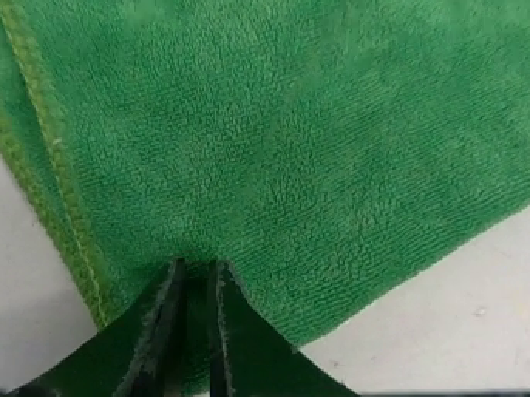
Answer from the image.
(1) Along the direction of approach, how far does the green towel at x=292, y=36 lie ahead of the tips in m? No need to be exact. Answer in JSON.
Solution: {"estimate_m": 0.05}
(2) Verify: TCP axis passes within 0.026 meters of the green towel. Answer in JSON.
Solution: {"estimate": false}
